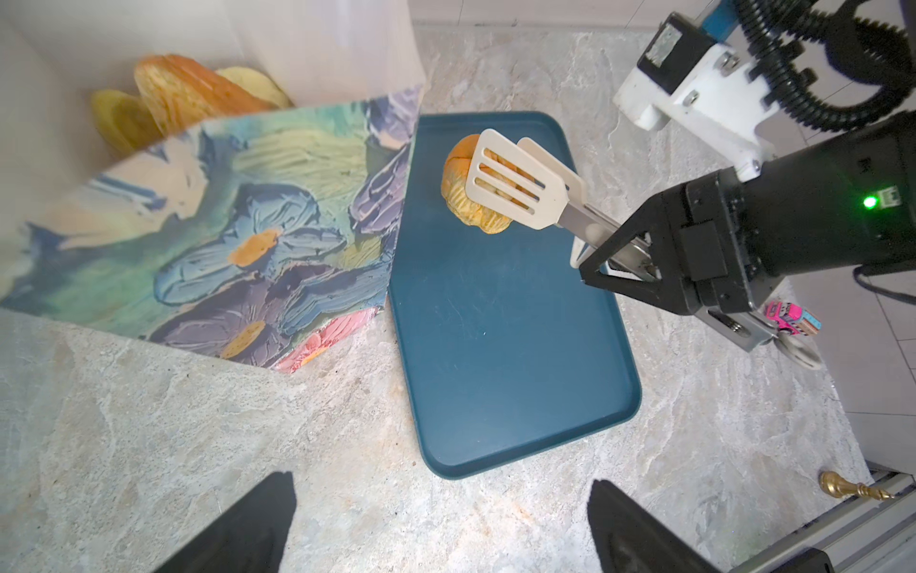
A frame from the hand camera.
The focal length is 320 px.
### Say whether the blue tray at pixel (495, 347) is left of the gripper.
Nope

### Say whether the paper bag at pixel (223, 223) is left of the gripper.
Yep

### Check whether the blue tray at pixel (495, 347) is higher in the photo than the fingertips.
Yep.

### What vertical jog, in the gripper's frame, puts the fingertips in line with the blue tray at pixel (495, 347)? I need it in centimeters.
The up/down offset of the blue tray at pixel (495, 347) from the tool axis, in the gripper's frame, is 11.3 cm down.

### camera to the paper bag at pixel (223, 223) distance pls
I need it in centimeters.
The paper bag at pixel (223, 223) sits 9.7 cm from the camera.

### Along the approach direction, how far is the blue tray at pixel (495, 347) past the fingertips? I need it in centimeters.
For the fingertips to be even with the blue tray at pixel (495, 347), the arm must advance 23.6 cm.

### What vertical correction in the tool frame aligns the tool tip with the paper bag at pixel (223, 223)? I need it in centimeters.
In the gripper frame, the vertical correction needed to align with the paper bag at pixel (223, 223) is 6.5 cm up.

